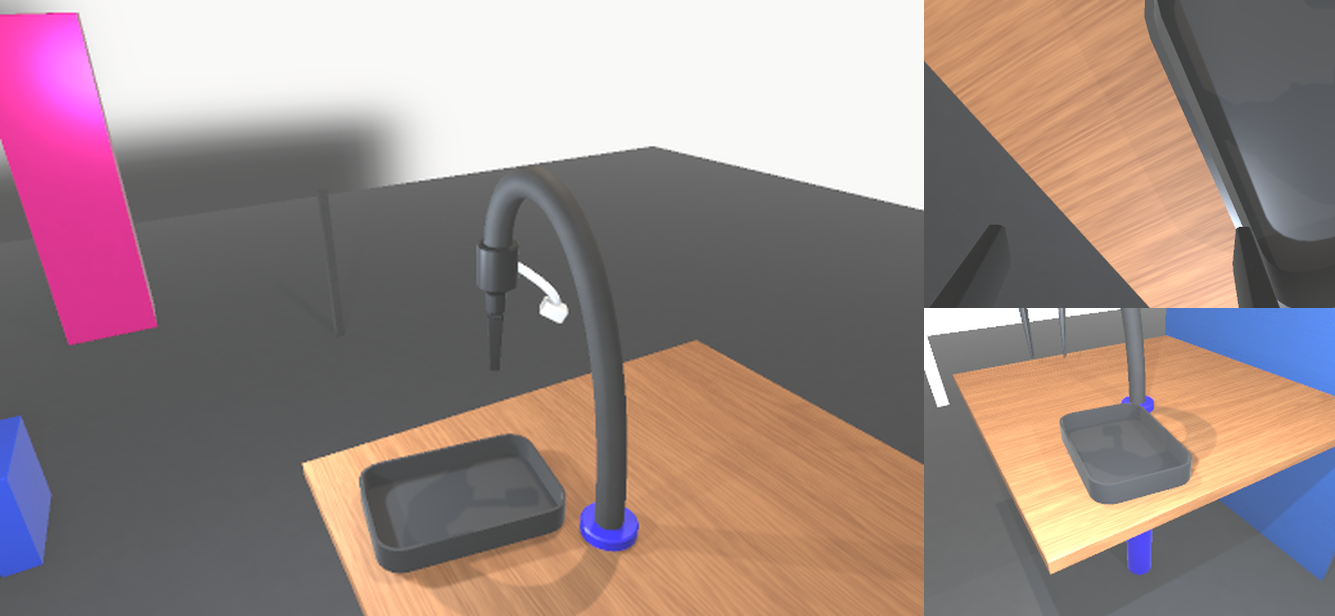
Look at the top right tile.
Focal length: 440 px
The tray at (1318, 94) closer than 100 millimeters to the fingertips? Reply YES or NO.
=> NO
